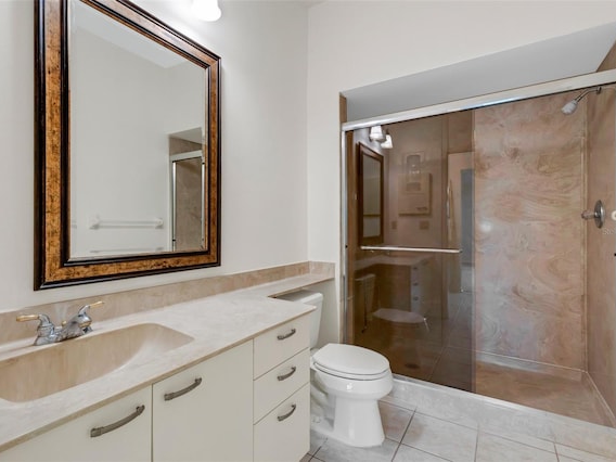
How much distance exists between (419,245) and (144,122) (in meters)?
1.94

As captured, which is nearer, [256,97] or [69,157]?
[69,157]

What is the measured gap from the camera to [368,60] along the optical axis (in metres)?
2.29

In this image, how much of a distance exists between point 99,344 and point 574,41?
2.77 metres

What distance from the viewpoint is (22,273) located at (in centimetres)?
102

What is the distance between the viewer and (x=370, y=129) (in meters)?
2.40

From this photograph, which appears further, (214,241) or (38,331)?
(214,241)

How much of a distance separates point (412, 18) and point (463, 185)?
3.91 ft

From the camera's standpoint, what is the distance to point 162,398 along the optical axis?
0.83 meters

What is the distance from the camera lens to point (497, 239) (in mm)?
2803

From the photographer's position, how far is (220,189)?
5.77ft

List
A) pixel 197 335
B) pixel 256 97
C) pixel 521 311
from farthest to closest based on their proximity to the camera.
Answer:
pixel 521 311, pixel 256 97, pixel 197 335

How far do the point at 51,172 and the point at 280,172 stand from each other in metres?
1.38

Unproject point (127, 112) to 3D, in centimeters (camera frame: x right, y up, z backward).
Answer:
(-79, 52, -132)

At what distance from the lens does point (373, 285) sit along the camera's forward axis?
2517mm

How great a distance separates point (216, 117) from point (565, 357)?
312 centimetres

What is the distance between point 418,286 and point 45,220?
89.3 inches

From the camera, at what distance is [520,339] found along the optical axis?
2.72m

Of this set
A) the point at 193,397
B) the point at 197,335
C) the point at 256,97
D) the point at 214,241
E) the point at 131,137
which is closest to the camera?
the point at 193,397

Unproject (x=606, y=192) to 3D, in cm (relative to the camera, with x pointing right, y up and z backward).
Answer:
(174, 22, -190)

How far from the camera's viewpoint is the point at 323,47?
8.11 ft

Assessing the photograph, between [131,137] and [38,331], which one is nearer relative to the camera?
[38,331]

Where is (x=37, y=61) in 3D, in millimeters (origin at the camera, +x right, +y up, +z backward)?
(-941, 589, -1041)
